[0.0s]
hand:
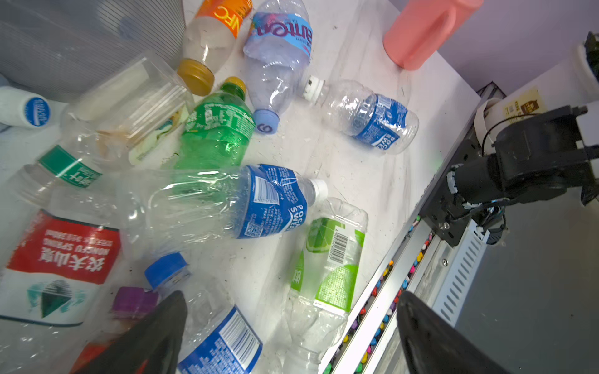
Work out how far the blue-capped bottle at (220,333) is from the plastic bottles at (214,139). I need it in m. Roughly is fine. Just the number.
0.16
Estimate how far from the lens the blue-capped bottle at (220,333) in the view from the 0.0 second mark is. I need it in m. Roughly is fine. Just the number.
0.16
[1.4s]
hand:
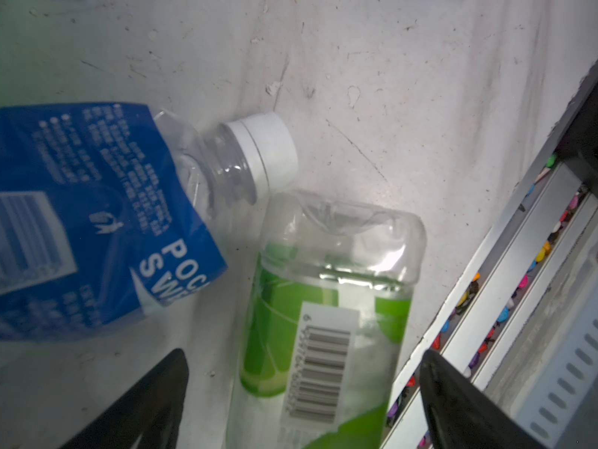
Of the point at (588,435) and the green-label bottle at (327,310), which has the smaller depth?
green-label bottle at (327,310)
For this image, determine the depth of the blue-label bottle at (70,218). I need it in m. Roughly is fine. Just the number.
0.07
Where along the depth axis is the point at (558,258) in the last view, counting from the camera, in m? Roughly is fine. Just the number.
0.16
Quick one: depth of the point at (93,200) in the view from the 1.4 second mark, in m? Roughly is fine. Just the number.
0.07
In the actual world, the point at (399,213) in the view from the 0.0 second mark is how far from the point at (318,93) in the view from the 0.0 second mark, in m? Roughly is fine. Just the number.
0.20
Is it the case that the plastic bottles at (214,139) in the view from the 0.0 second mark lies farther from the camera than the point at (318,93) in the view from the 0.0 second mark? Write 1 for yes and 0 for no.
0
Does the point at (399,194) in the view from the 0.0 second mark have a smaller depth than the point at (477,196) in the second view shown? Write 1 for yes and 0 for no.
0
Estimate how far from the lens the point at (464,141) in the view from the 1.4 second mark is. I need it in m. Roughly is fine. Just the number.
0.14
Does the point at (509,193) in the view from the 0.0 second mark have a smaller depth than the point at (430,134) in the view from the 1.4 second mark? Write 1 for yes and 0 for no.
0
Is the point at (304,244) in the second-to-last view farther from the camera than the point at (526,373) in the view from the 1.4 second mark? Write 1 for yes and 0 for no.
1
